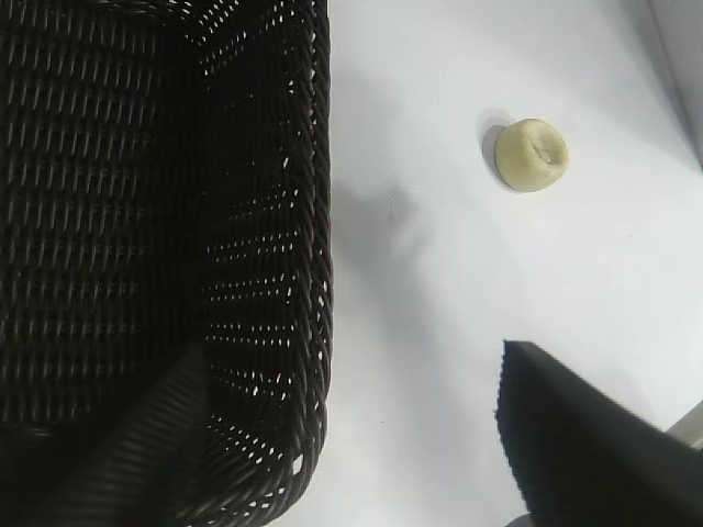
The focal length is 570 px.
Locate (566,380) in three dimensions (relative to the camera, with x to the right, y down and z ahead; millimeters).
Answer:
(37, 23, 101)

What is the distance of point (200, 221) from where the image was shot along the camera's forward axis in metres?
0.346

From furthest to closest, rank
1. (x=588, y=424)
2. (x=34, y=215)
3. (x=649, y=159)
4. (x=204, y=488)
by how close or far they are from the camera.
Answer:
1. (x=649, y=159)
2. (x=34, y=215)
3. (x=204, y=488)
4. (x=588, y=424)

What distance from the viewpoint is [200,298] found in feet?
1.097

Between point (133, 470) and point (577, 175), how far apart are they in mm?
636

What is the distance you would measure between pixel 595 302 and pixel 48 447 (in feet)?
1.995

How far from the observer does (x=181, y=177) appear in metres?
0.353

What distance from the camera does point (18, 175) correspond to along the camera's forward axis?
1.006ft

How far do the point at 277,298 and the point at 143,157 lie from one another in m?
0.130

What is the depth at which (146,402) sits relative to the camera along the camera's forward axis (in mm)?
92

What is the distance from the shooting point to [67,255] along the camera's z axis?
1.019 ft

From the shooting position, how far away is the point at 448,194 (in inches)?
20.97

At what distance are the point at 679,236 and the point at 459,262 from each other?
38.3 cm

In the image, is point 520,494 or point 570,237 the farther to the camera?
point 570,237

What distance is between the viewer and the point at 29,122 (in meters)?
0.316

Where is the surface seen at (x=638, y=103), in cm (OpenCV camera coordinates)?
(36.7, -19.1, 74.9)

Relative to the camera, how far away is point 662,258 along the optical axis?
699 mm

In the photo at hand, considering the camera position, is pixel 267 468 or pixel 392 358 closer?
pixel 267 468

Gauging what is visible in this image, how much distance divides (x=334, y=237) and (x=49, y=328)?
0.713 feet

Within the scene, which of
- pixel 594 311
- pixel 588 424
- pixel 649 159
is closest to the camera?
pixel 588 424

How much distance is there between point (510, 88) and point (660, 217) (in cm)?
27.3

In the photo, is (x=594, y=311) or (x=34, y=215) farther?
(x=594, y=311)

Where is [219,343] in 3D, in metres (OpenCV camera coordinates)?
(-0.081, 0.055, 0.332)
